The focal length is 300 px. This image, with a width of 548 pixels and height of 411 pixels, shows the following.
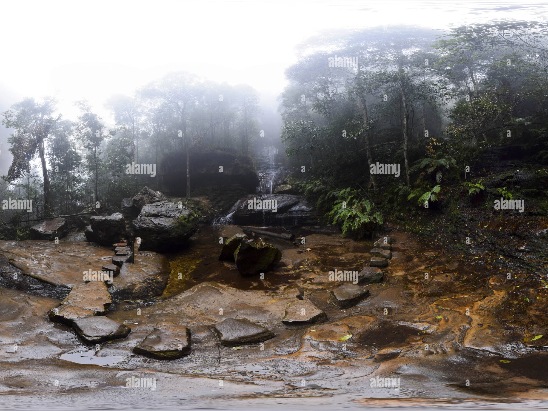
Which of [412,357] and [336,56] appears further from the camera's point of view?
[336,56]

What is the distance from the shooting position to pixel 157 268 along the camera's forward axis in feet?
27.4

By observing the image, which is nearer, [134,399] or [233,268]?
[134,399]

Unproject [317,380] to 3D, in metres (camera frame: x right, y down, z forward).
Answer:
(0.47, 1.95, 3.36)

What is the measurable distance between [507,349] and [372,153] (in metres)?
10.6

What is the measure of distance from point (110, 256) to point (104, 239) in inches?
74.5

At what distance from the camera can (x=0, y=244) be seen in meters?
9.13

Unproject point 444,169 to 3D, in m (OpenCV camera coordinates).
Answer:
(5.97, -1.27, 10.85)

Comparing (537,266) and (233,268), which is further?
(233,268)

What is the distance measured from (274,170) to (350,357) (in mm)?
17114

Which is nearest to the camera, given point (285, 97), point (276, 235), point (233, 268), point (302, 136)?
point (233, 268)

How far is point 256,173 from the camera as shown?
20183mm

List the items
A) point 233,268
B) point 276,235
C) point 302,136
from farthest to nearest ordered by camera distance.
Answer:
point 302,136 → point 276,235 → point 233,268

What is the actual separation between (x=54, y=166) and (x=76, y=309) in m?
14.8

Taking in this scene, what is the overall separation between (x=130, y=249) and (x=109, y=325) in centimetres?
518

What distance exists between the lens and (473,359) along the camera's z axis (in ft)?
12.8

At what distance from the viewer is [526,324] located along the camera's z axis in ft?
15.3

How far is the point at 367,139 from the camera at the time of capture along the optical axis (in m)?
13.0

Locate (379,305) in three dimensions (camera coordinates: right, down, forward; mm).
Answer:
(1972, 1891, 5756)

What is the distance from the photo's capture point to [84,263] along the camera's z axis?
825 centimetres

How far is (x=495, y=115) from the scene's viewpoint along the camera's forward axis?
1048 centimetres

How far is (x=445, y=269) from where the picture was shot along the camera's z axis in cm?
722

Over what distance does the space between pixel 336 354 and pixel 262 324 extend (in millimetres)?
1513
